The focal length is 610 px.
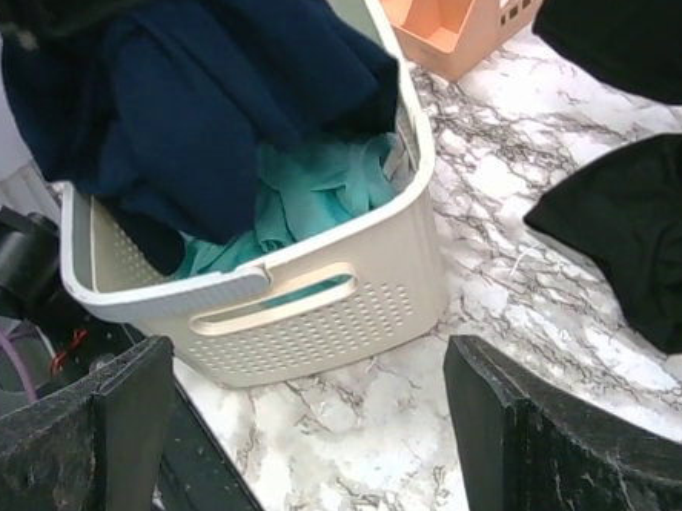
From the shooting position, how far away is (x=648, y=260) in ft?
1.612

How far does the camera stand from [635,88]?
0.447 m

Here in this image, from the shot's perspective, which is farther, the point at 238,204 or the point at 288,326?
the point at 288,326

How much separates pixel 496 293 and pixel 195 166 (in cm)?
28.7

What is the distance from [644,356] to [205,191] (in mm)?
351

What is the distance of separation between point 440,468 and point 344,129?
0.285m

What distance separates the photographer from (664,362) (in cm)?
45.8

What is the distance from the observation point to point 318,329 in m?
0.453

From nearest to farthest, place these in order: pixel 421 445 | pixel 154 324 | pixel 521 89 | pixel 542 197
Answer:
pixel 154 324, pixel 421 445, pixel 542 197, pixel 521 89

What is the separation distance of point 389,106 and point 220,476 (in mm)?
332

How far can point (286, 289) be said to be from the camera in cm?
38.4

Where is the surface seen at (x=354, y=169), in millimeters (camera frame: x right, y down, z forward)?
(11, -73, 515)

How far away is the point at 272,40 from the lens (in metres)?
0.363

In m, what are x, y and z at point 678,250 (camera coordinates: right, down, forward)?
(0.272, -0.004, 0.486)

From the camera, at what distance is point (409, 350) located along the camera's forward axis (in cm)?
51.8

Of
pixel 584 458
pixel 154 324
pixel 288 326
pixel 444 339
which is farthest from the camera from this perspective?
pixel 444 339

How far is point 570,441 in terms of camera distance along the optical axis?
8.0cm

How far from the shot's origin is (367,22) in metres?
0.555

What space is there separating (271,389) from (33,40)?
13.02 inches

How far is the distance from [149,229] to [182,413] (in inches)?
7.00

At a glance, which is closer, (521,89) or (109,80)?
(109,80)

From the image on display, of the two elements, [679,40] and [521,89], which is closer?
[679,40]

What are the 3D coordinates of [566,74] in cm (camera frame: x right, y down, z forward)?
(24.0, -19.3, 64.8)
